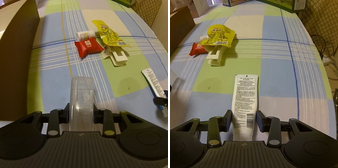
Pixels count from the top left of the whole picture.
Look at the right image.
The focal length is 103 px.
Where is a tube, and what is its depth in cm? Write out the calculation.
Pixel: (245, 101)
Endpoints: (231, 107), (257, 108)
Apparent size = sqrt((257 - 231)^2 + (108 - 107)^2) = 26 px
Actual size ≈ 3.8 cm
Depth = focal length * actual size / apparent size = 103 * 3.8 / 26 = 15.1 cm
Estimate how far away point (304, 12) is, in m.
0.399
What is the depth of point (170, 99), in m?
0.208
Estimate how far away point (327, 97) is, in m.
0.163
